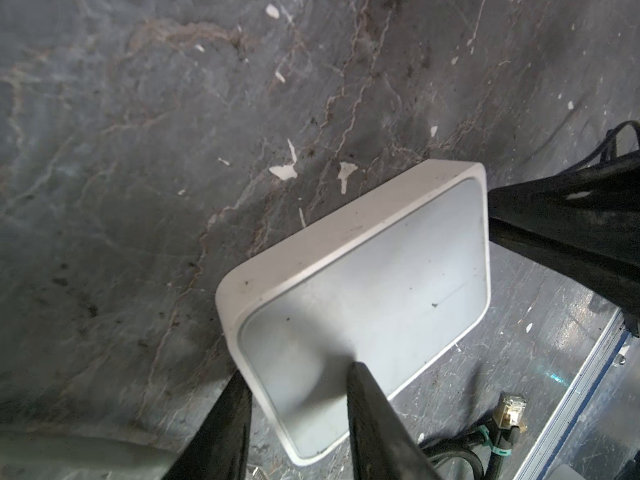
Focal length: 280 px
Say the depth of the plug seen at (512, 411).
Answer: Approximately 18.7 cm
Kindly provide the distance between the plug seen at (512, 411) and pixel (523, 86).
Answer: Approximately 17.9 cm
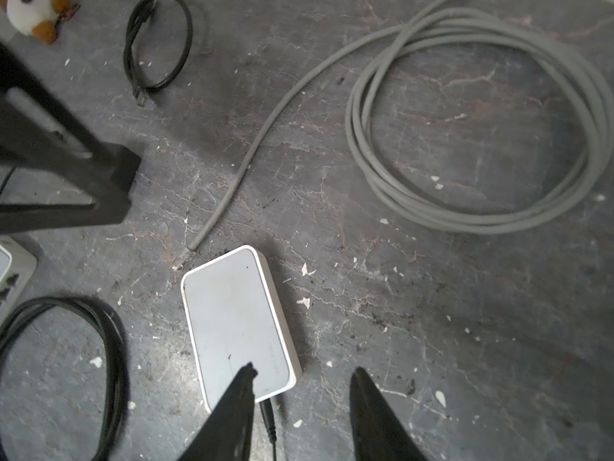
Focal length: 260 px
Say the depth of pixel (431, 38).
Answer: Approximately 24.3 cm
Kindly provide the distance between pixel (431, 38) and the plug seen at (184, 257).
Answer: Approximately 29.9 cm
